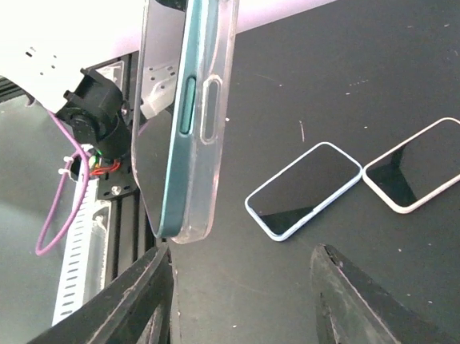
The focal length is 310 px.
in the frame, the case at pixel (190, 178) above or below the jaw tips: above
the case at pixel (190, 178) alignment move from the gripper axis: 16 mm left, then 22 mm up
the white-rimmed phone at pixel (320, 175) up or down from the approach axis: down
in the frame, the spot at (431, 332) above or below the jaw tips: below
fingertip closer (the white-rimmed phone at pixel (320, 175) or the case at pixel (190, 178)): case
